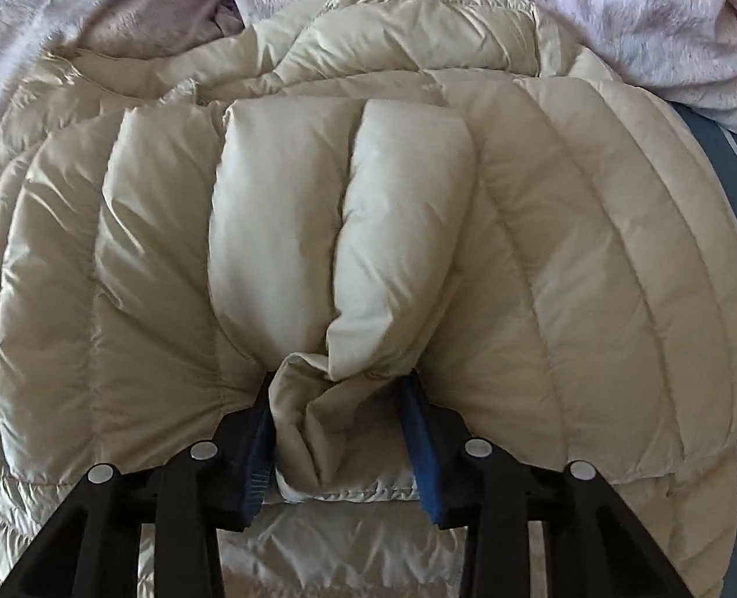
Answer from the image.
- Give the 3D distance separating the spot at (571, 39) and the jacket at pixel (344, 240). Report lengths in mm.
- 219 mm
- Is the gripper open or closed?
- open, with fabric between the jaws
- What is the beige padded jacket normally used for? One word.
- warmth
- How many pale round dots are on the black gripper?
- four
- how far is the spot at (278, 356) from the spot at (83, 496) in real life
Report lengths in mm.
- 72 mm
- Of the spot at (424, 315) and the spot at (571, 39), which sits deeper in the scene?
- the spot at (571, 39)
